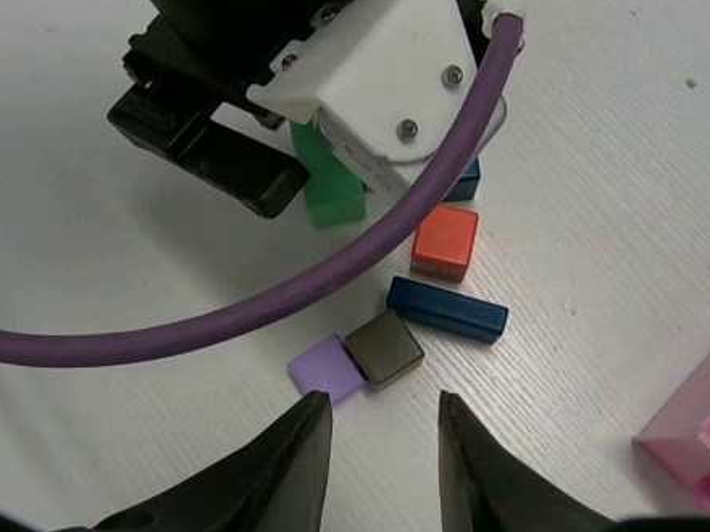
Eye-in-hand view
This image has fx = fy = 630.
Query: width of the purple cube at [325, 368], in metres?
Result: 0.030
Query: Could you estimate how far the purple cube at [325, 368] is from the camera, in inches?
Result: 12.5
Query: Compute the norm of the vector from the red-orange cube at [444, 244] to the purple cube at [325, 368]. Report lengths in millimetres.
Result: 86
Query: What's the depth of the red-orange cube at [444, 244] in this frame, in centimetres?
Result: 31.7
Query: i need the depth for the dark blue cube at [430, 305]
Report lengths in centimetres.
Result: 31.2
